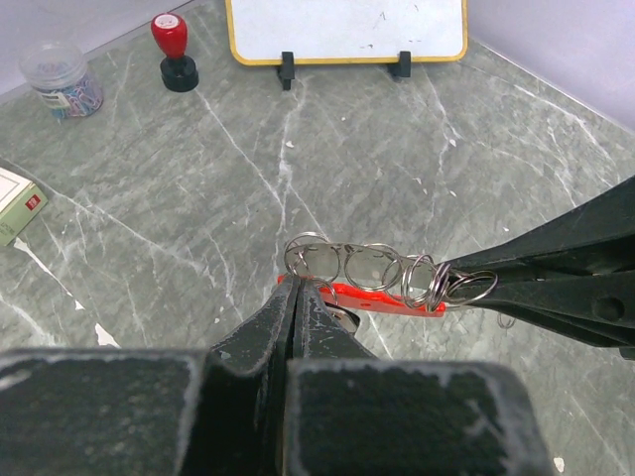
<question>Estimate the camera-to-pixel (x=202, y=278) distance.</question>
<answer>roughly 0.351 m</answer>
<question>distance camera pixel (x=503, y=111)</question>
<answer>roughly 0.497 m</answer>
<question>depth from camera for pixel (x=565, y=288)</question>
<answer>roughly 0.138 m</answer>
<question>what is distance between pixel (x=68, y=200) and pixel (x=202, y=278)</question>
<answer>roughly 0.155 m</answer>
